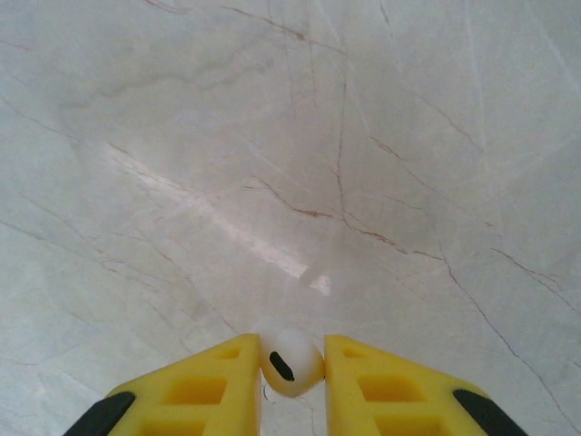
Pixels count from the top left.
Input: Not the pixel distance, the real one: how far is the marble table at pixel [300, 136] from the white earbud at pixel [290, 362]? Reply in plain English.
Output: They're about 0.066 metres apart.
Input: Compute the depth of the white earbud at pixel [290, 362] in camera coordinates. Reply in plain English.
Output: Maybe 0.090 metres.
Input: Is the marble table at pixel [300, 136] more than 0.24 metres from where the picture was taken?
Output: No
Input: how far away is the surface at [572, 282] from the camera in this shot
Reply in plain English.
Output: 0.111 metres from the camera.
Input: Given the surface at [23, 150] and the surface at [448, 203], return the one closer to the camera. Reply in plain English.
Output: The surface at [448, 203], by the look of it.
